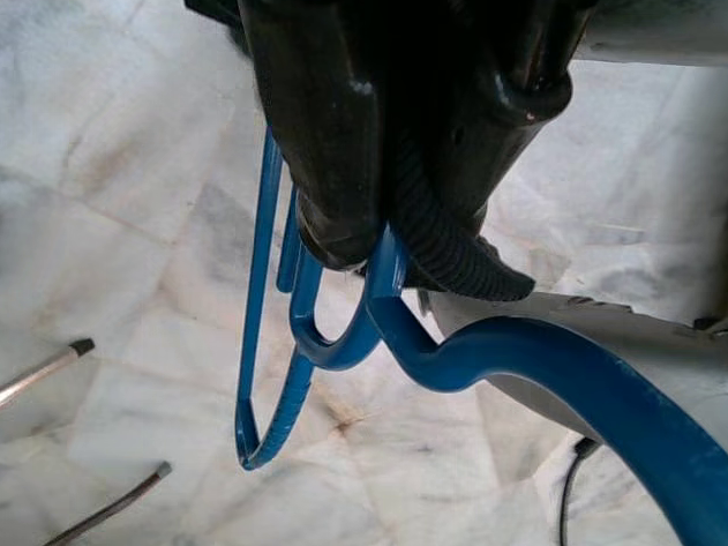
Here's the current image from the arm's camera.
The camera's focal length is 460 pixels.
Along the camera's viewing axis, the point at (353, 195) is 7 cm out.
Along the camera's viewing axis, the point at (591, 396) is 6 cm out.
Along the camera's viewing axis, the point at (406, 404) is 101 cm out.
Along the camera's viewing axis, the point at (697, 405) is 21 cm out.
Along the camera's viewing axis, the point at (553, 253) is 92 cm out.
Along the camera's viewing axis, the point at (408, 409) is 101 cm out.
